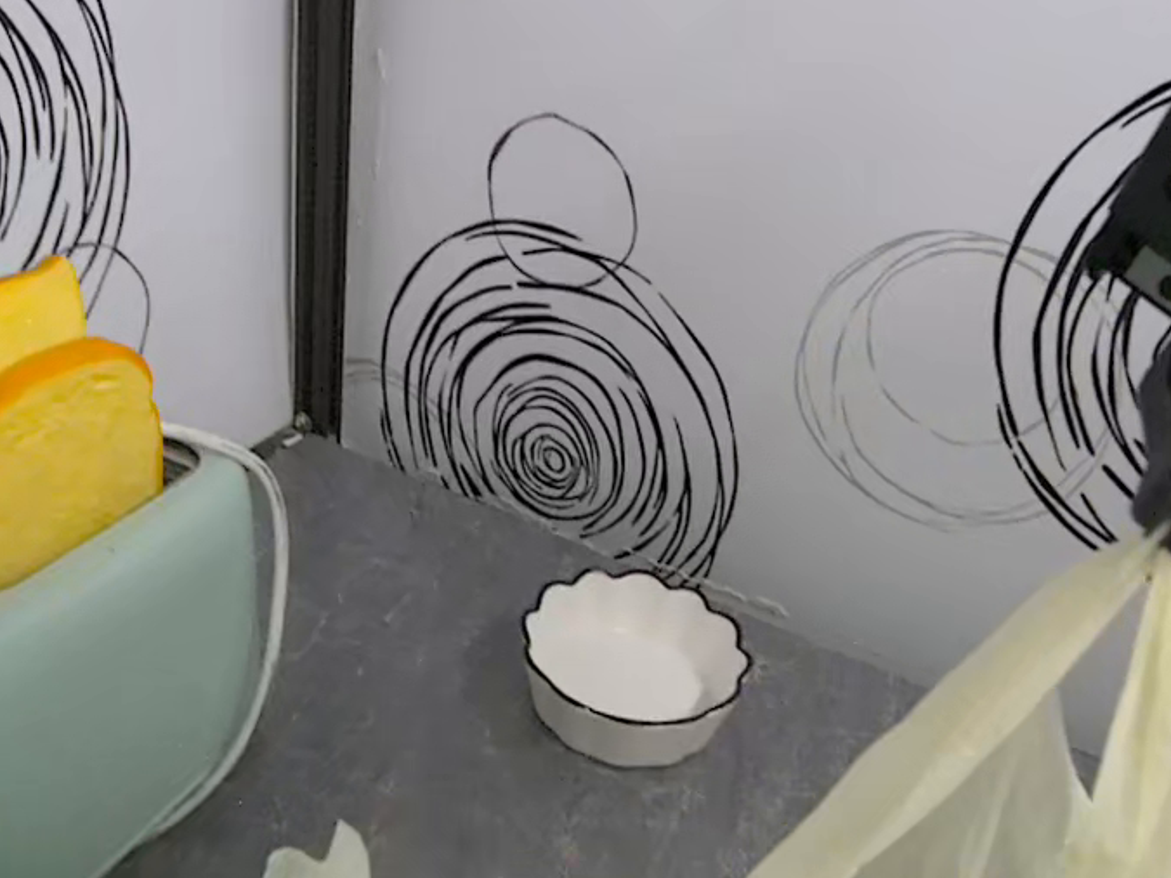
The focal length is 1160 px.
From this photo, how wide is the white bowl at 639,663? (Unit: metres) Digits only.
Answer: 0.134
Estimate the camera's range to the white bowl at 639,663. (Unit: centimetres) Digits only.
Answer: 72.7
